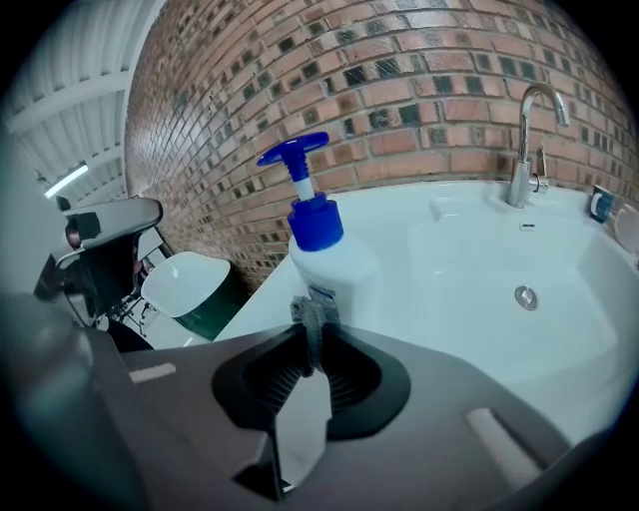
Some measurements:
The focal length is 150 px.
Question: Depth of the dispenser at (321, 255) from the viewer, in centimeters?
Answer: 8.1 centimeters.

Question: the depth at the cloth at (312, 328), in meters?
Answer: 0.101 meters.

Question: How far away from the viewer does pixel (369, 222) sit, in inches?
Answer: 13.2 inches.

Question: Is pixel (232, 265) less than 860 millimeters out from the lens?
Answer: No.

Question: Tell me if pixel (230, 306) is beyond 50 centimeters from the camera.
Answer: Yes.

